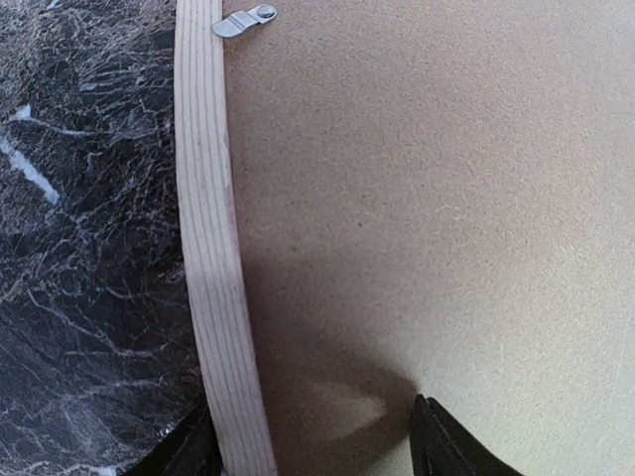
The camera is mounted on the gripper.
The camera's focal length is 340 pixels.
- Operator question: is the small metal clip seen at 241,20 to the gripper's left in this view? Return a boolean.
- true
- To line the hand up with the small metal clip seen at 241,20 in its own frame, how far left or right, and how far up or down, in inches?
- left by 1.0 inches, up by 4.5 inches
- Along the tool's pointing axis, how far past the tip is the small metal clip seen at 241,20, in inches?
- roughly 2.1 inches
